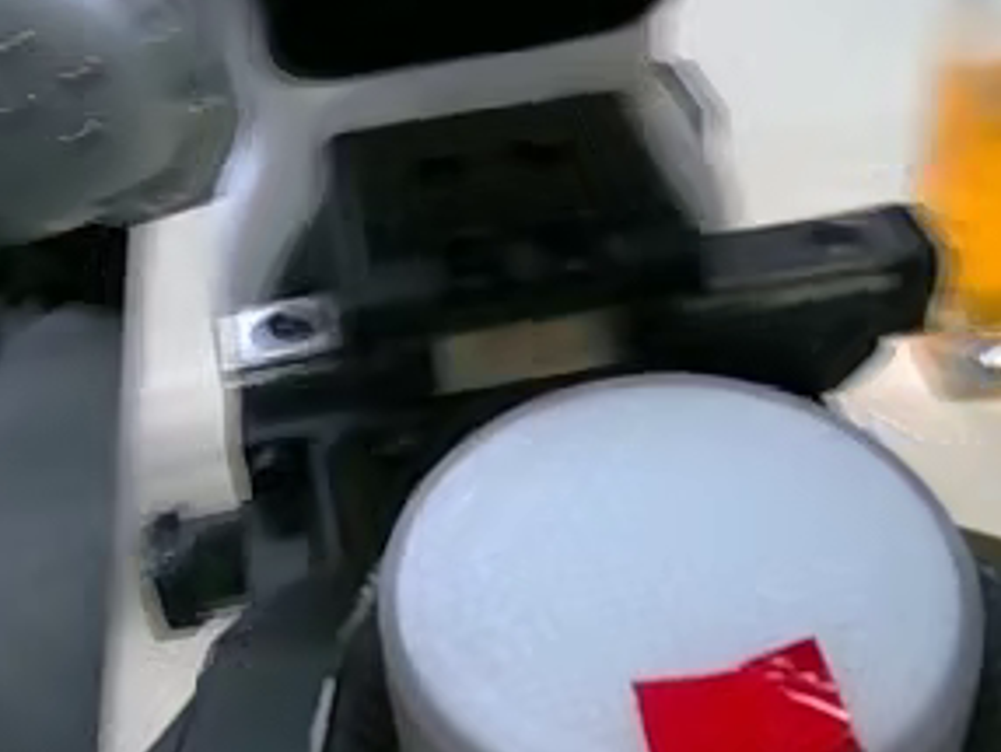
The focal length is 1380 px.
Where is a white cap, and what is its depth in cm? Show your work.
Location: (638, 533)
Opposite edges: (393, 694), (971, 694)
Apparent span = 971 - 393 = 578 px
Physical span ≈ 3.2 cm
Depth = focal length * physical span / apparent span = 1380 * 3.2 / 578 = 7.6 cm
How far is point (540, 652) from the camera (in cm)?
7.7
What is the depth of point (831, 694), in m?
0.07
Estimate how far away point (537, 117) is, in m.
0.14
